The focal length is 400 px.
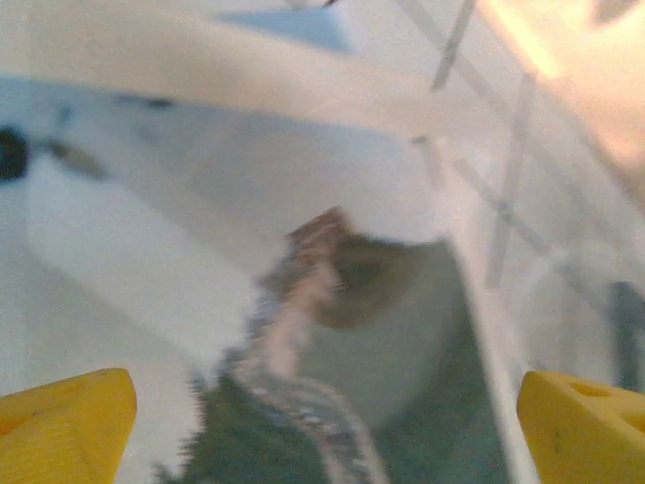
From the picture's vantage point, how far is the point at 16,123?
143mm

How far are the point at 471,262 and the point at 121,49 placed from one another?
0.24 metres

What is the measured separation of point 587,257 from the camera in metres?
0.38

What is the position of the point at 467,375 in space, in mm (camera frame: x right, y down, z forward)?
(89, 79, 240)

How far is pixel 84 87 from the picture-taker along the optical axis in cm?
16.0

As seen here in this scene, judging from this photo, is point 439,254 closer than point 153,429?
No

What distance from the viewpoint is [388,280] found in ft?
0.73

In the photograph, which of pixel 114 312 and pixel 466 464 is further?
pixel 466 464

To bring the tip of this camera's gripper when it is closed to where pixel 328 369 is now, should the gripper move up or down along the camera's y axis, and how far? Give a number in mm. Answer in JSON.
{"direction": "down", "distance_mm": 25}

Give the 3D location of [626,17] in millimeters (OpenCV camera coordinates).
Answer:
(272, -202, 353)

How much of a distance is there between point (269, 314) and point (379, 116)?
153 millimetres

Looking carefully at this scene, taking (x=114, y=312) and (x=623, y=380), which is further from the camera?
(x=623, y=380)

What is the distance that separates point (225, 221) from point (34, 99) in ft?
0.28

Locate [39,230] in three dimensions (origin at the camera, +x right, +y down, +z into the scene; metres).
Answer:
(-0.099, -0.005, 0.139)

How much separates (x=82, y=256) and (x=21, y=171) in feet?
0.12

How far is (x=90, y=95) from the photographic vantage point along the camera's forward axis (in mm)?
160

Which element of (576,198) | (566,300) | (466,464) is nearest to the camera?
(466,464)

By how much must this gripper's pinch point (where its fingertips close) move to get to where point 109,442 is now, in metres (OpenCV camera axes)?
(-0.047, 0.008, -0.009)

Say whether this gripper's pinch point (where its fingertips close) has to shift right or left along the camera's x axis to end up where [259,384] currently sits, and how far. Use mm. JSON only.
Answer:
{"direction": "left", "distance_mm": 27}

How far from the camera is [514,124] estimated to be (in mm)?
367

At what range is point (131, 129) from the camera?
0.545ft

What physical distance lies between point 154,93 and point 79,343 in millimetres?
109

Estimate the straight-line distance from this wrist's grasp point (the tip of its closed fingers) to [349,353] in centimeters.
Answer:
10.6

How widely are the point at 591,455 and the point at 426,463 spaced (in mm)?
154

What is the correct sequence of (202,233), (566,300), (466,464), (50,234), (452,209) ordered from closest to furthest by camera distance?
(50,234) → (202,233) → (466,464) → (452,209) → (566,300)

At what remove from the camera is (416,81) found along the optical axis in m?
0.29

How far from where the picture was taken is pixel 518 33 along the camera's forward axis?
39.3 cm
